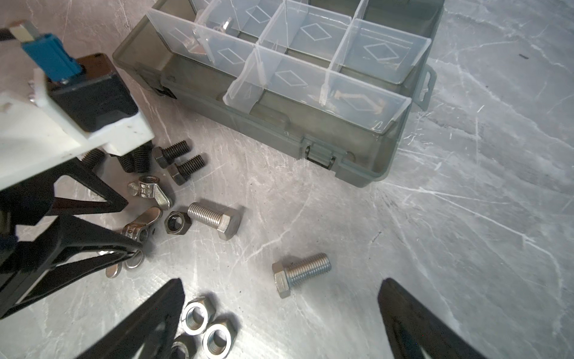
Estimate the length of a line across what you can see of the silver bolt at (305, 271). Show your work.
Real size ≈ 4.9 cm
Edge pixels: (275, 281), (330, 263)
Size in the image = √((330 − 275)² + (281 − 263)²) = 58 px
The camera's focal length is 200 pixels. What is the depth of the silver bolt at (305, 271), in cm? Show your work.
Depth = focal length × real size / size in the image = 200 × 4.9 / 58 = 16.9 cm
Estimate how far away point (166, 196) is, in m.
0.21
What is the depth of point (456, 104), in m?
0.22
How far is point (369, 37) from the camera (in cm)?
20.1
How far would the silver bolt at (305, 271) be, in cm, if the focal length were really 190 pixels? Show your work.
Depth = focal length × real size / size in the image = 190 × 4.9 / 58 = 16.1 cm
